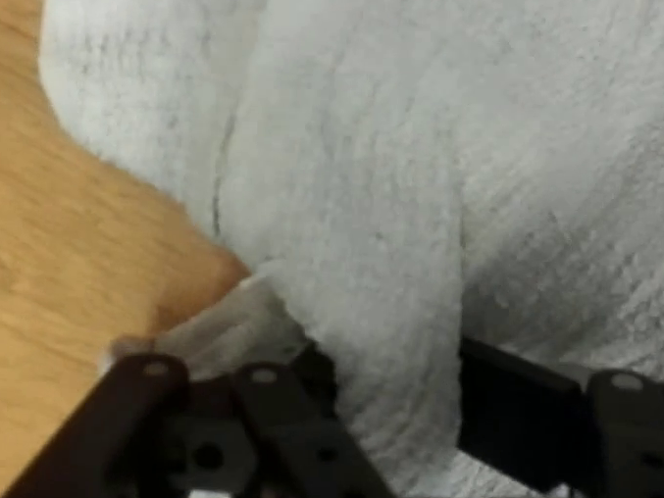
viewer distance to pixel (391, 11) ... 15.3 centimeters.
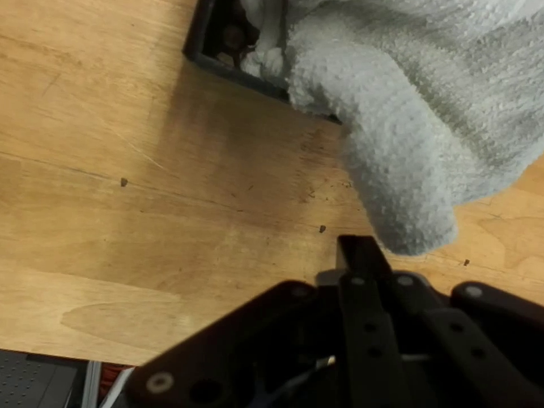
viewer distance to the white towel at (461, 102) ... 17.2 centimeters.
